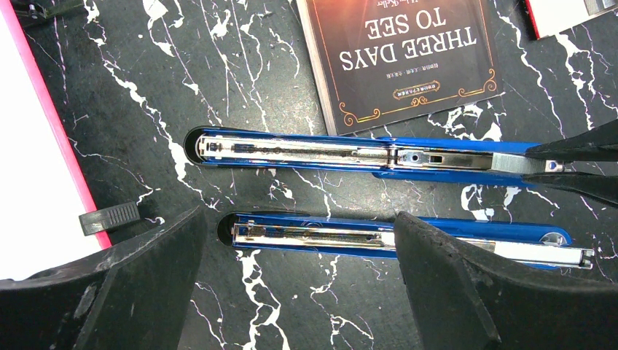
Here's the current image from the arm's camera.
Along the camera's viewing axis, the point at <436, 254> is 0.102 m out.
The distance between the lens and the point at <146, 63> is 0.225 m.
From the lens, the point at <307, 262> is about 0.247 m away.
